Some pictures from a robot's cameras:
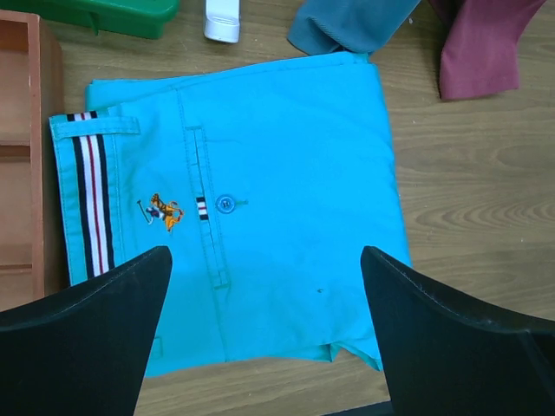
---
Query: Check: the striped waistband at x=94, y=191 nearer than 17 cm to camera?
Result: No
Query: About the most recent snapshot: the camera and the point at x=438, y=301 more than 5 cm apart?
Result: Yes
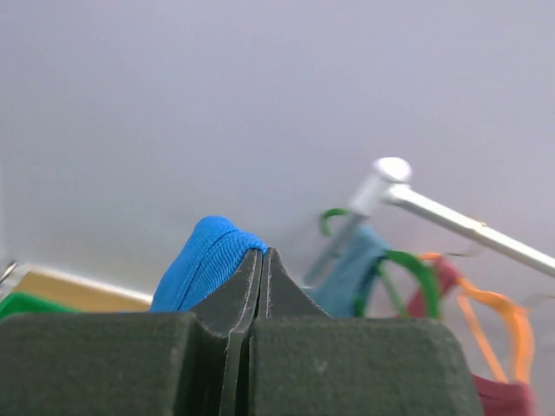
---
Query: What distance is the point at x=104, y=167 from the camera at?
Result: The depth is 57.1 cm.
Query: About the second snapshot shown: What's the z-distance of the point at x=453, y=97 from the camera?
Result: 48.7 cm, roughly.
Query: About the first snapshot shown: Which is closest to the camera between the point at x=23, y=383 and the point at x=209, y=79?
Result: The point at x=23, y=383.
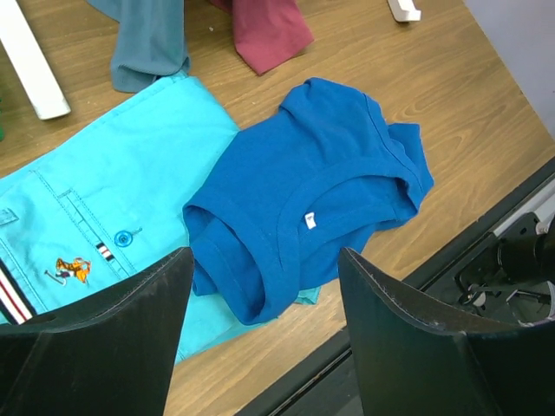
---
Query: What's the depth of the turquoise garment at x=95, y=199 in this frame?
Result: Close to 32.4 cm.
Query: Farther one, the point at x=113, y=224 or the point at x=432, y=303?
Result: The point at x=113, y=224 is more distant.
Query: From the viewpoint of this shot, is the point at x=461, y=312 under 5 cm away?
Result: No
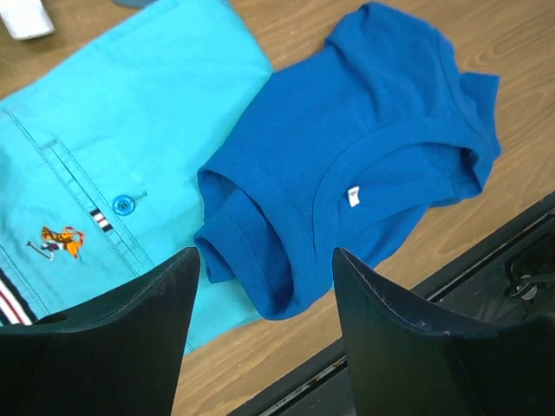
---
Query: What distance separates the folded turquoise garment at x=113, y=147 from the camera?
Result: Roughly 26.1 cm from the viewpoint.
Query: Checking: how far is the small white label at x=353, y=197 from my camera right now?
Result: It's roughly 29.1 cm from the lens.
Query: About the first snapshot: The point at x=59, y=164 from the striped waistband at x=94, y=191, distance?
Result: 2.7 cm
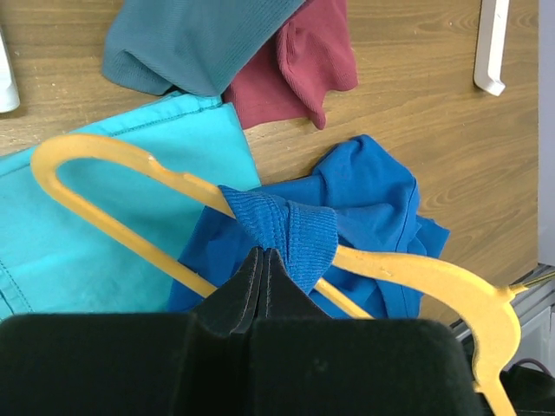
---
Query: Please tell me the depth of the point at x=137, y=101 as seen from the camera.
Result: The camera is 25.1 cm from the point at x=137, y=101.
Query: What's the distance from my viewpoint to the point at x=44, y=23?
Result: Roughly 21.9 cm from the viewpoint.
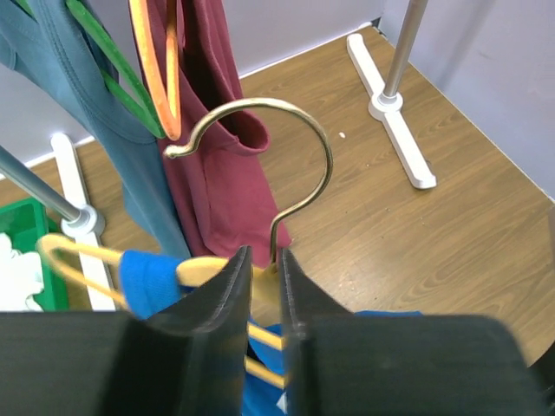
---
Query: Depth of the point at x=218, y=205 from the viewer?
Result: Somewhere near 46.1 cm.
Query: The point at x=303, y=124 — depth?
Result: Looks like 63.2 cm.
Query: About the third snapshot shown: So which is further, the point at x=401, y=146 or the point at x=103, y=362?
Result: That's the point at x=401, y=146.
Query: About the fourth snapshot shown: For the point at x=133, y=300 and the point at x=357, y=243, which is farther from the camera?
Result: The point at x=357, y=243, I'd say.
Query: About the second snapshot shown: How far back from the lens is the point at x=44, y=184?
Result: Maybe 59.5 cm.
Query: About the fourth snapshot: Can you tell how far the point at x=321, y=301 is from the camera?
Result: 33.7 cm.
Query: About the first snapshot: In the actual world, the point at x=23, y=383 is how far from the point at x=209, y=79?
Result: Straight line: 26.1 cm.
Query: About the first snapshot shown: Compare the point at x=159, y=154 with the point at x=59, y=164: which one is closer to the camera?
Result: The point at x=59, y=164 is nearer.
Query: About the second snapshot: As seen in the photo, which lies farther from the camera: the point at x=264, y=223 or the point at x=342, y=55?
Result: Probably the point at x=264, y=223.
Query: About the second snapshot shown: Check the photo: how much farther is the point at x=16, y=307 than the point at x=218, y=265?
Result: That's about 43.2 cm.
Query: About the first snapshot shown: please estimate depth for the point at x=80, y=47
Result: That's 28.0 cm.
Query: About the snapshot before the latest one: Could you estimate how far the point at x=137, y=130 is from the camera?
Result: 22.6 cm, roughly.
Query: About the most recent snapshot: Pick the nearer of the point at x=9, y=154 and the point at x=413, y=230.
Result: Looks like the point at x=9, y=154.
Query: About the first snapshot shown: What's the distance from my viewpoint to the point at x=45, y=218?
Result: The point at x=45, y=218 sits about 23.0 cm away.
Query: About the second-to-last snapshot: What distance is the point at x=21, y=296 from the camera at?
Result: Close to 20.7 cm.
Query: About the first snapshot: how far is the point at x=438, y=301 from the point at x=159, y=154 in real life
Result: ~23.2 cm
